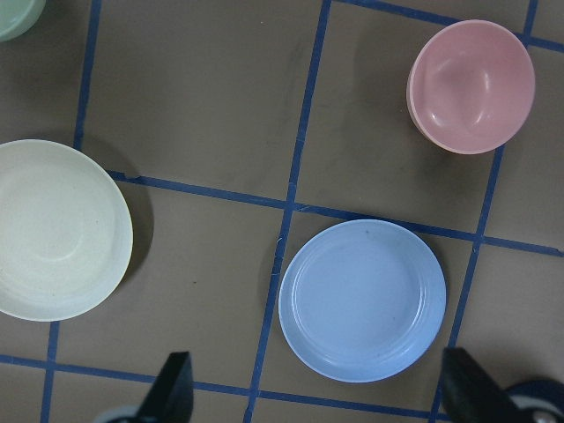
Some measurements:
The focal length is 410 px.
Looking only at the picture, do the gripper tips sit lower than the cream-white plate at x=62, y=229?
Yes.
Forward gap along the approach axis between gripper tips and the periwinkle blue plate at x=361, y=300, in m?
About 0.339 m.
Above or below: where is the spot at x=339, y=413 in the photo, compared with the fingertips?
Below.
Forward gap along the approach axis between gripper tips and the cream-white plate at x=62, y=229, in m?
About 0.307 m.
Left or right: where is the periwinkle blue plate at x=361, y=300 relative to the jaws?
Right.
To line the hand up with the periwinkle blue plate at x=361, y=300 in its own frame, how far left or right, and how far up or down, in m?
Right 0.083 m, down 0.090 m.
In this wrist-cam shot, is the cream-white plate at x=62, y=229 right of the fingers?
No.
